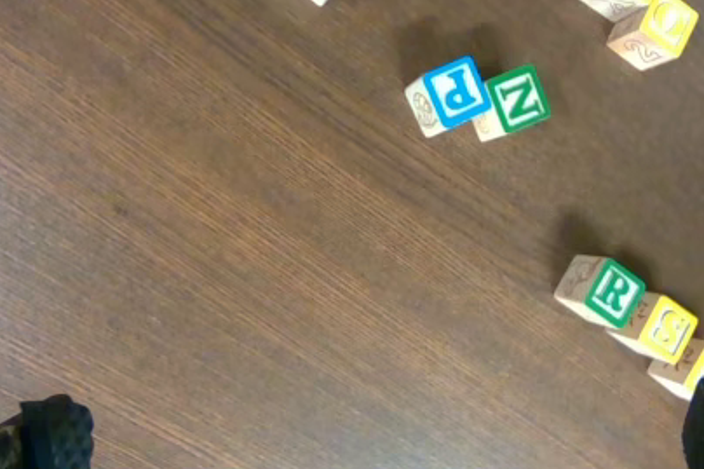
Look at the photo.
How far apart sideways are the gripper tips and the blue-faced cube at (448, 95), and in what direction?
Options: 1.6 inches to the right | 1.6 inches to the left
1.6 inches to the right
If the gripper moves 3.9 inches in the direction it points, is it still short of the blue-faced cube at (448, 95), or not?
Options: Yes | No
Yes
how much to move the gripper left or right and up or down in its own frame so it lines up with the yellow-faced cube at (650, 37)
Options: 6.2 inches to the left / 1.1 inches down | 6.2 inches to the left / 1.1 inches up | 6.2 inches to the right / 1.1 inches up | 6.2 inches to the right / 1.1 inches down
6.2 inches to the right / 1.1 inches up
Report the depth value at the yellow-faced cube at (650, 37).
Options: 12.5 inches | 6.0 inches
12.5 inches
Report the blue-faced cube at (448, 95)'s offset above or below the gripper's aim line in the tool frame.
0.2 inches up
